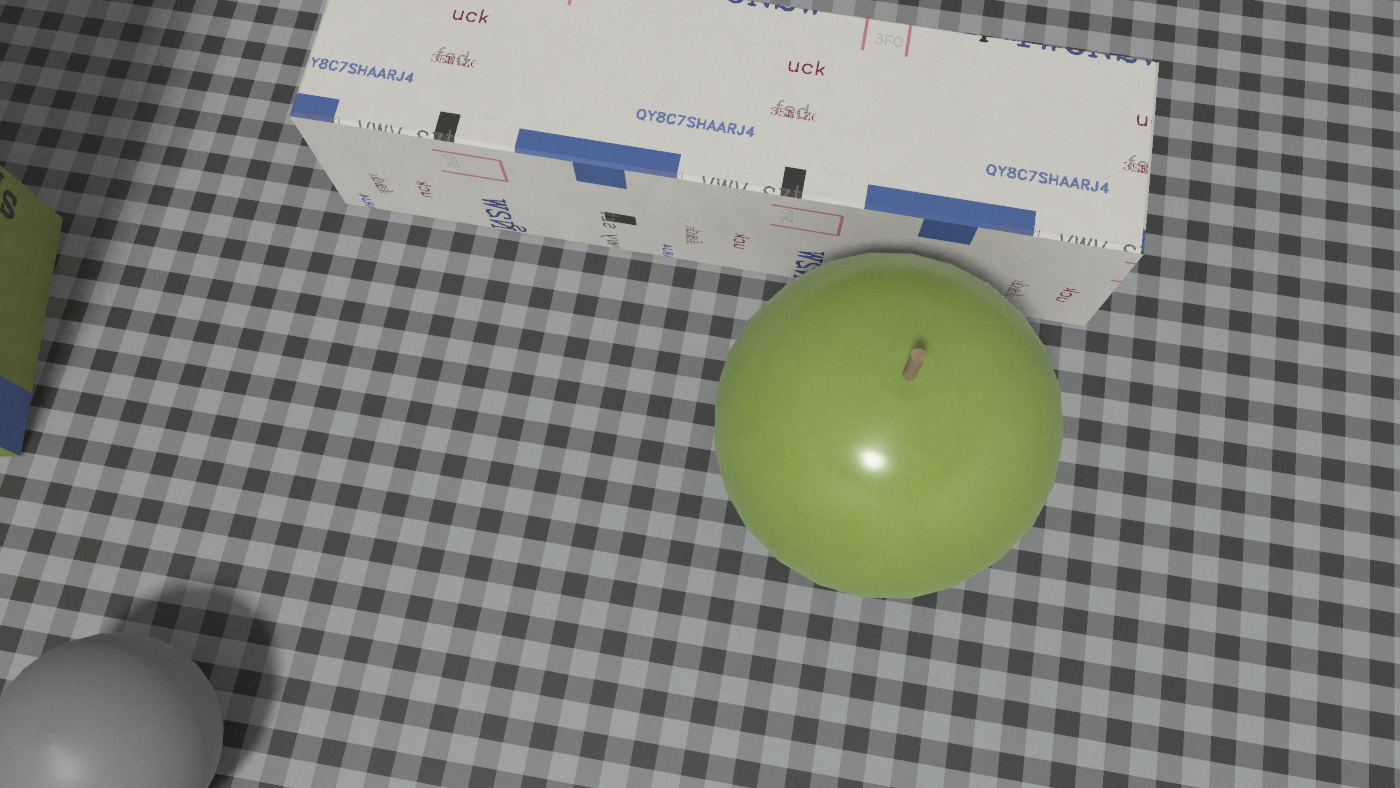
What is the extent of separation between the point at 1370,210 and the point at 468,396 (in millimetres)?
224

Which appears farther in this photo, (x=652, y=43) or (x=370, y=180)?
(x=370, y=180)

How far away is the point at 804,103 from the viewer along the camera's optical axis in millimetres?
254

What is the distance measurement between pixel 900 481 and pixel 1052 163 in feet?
0.274

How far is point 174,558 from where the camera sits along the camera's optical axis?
10.59 inches

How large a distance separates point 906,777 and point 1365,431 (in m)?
0.133

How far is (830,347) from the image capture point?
0.710 feet

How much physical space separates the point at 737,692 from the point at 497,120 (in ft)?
0.437

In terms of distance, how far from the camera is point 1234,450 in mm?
274

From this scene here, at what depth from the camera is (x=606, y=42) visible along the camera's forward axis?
25.9cm

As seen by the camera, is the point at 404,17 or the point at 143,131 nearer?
the point at 404,17

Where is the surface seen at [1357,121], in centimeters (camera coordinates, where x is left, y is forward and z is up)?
(-16.5, 29.9, 6.8)

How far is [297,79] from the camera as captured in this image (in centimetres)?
30.7

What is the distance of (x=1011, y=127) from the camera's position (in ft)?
0.827

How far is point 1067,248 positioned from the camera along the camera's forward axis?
9.74 inches

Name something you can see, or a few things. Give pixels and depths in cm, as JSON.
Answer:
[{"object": "ball", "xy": [110, 718], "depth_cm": 21.9}]

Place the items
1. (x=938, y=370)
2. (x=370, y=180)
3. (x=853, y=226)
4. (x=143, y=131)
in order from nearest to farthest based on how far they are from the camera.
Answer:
(x=938, y=370)
(x=853, y=226)
(x=370, y=180)
(x=143, y=131)

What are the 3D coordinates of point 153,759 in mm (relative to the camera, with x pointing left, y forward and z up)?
(102, 222, -68)
